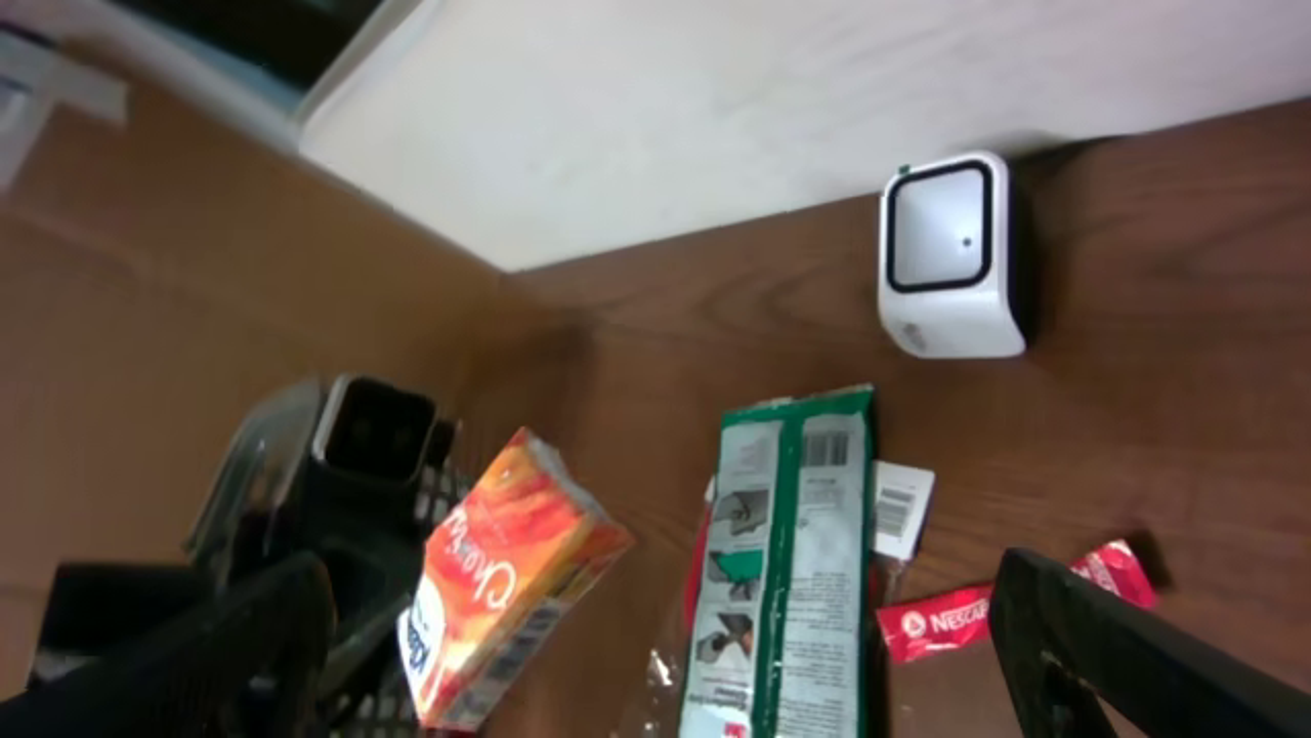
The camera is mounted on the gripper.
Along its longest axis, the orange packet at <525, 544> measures 2.8 in.
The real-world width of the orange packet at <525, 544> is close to 1.8 in.
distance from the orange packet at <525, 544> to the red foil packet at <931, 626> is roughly 13.0 in
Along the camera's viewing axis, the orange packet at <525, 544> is 7.2 in out.
